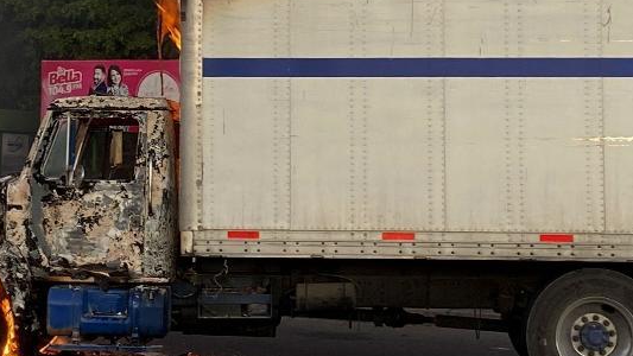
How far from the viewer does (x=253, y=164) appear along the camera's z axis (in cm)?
1079

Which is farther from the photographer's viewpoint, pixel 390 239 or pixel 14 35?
pixel 14 35

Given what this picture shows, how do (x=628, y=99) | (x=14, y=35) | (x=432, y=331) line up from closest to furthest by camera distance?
(x=628, y=99)
(x=432, y=331)
(x=14, y=35)

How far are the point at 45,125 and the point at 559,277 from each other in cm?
459

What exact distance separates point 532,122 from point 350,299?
219 cm

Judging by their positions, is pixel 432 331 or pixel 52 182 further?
pixel 432 331

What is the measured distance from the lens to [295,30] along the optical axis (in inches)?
425

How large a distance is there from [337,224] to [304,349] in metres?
3.79

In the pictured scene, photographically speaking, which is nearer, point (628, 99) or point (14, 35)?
point (628, 99)

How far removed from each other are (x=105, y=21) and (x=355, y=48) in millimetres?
14654

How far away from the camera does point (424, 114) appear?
1067 cm

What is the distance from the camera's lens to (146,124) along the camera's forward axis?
11.3m

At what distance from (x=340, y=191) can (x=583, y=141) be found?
2025mm

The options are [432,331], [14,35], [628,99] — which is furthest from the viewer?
[14,35]

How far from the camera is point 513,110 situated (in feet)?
34.8

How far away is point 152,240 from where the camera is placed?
11.2 m

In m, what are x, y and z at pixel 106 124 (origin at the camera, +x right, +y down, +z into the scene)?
(-1.84, -0.47, 11.40)

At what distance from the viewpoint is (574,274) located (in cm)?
1077

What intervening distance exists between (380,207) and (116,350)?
8.74ft

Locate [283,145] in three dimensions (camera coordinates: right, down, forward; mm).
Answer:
(-275, -271, 10768)

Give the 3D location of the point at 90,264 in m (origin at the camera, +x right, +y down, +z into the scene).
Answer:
(-1.92, 0.73, 11.20)

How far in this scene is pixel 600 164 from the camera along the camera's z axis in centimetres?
1050

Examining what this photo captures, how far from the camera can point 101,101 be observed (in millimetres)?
11422
